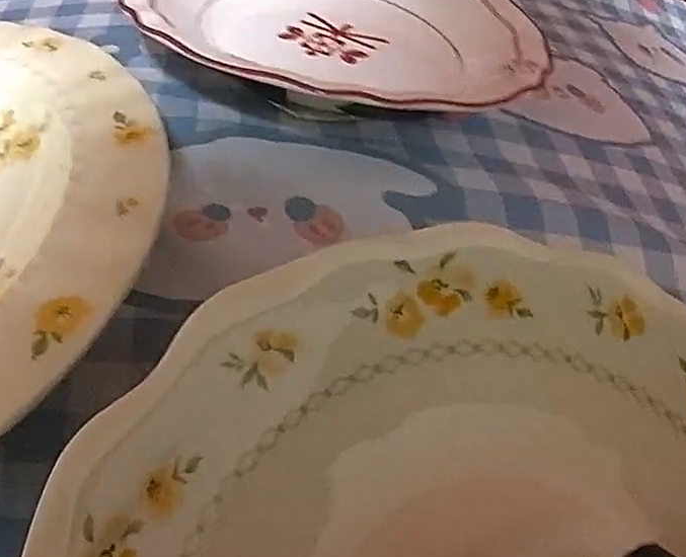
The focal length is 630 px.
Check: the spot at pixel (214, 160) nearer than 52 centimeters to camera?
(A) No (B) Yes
(B) Yes

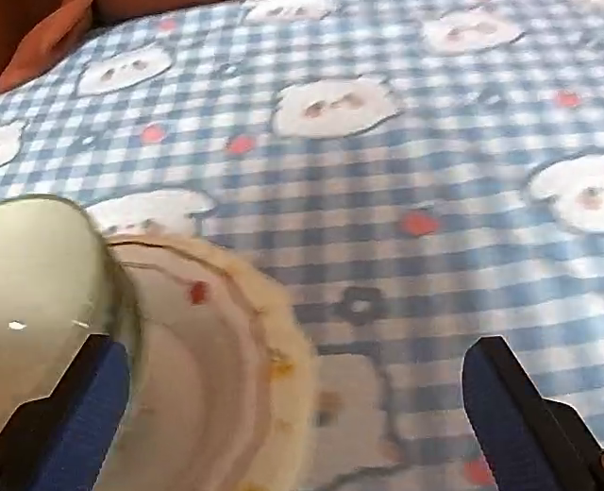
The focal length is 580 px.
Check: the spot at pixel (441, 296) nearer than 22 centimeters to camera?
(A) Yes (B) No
(B) No

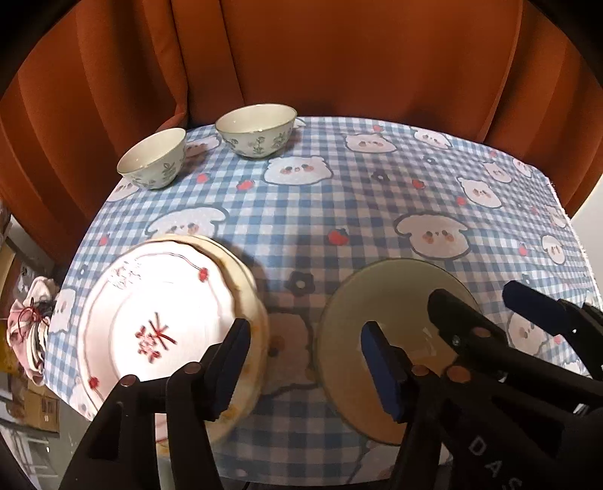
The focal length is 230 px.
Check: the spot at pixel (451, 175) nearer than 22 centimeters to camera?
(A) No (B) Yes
(A) No

